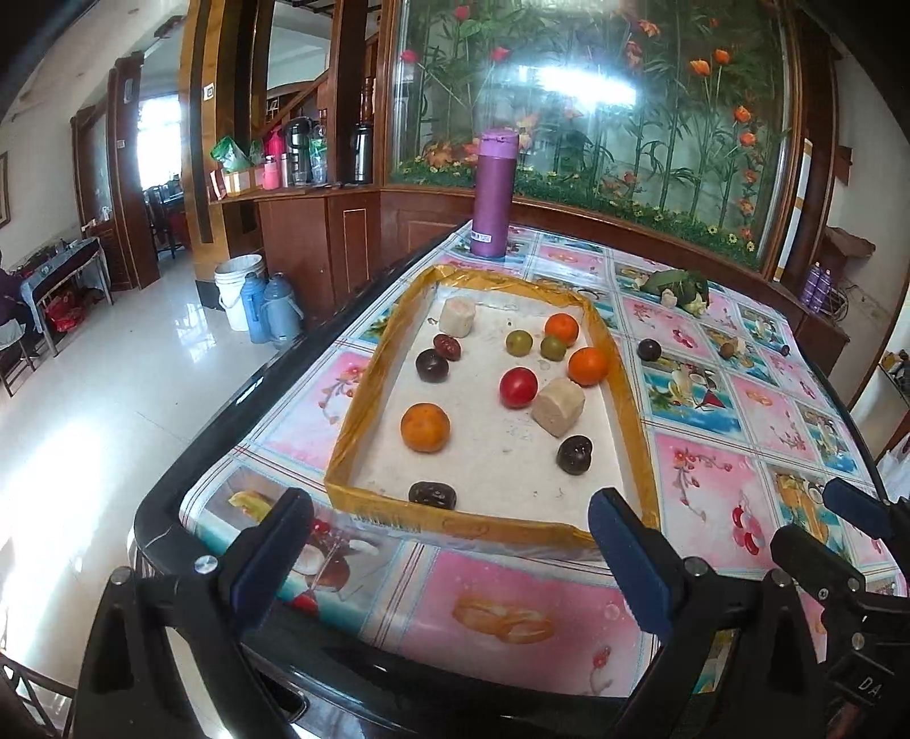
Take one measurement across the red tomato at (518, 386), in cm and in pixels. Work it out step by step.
Actual size ≈ 3.3 cm
Edges: (518, 366), (518, 409)
Apparent size = 409 - 366 = 43 px
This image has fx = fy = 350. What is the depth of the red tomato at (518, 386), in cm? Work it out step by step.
Depth = focal length × actual size / apparent size = 350 × 3.3 / 43 = 26.9 cm
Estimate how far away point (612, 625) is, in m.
0.141
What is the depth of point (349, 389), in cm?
27.8
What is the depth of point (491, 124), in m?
1.087
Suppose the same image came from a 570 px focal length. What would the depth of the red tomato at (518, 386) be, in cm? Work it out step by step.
Depth = focal length × actual size / apparent size = 570 × 3.3 / 43 = 43.7 cm
